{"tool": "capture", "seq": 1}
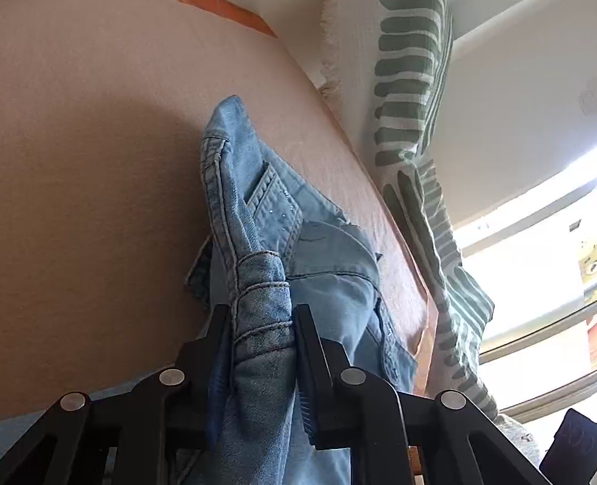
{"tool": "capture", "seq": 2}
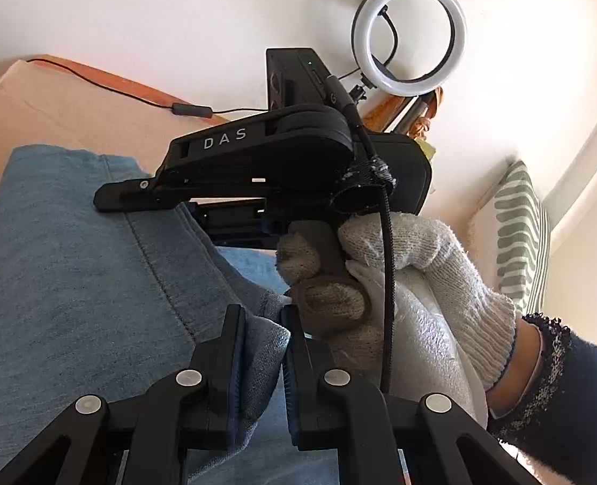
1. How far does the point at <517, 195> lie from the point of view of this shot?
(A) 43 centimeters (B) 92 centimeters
(B) 92 centimeters
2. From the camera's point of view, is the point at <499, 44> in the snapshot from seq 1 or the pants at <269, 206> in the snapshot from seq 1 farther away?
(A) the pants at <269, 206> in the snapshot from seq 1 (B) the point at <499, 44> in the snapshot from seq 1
(B) the point at <499, 44> in the snapshot from seq 1
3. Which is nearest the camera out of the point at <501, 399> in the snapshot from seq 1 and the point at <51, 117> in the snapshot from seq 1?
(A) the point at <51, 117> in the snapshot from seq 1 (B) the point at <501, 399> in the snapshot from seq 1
(A) the point at <51, 117> in the snapshot from seq 1
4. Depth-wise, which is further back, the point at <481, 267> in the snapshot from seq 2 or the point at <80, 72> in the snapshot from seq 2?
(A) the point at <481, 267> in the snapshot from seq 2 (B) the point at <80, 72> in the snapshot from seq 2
(A) the point at <481, 267> in the snapshot from seq 2
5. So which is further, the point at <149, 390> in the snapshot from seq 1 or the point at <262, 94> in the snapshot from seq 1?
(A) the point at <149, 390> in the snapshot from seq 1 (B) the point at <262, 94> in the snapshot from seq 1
(B) the point at <262, 94> in the snapshot from seq 1
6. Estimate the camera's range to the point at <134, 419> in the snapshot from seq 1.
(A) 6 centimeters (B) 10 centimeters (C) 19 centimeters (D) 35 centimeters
(A) 6 centimeters
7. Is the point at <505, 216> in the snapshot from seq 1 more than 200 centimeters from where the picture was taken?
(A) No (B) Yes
(A) No
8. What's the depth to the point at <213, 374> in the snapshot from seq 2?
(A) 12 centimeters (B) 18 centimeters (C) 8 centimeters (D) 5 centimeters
(C) 8 centimeters
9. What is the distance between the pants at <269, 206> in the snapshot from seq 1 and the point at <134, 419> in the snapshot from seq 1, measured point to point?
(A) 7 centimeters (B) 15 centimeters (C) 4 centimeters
(B) 15 centimeters
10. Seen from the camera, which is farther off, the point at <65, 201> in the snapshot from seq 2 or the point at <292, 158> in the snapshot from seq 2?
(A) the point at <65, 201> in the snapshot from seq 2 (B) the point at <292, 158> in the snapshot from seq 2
(A) the point at <65, 201> in the snapshot from seq 2
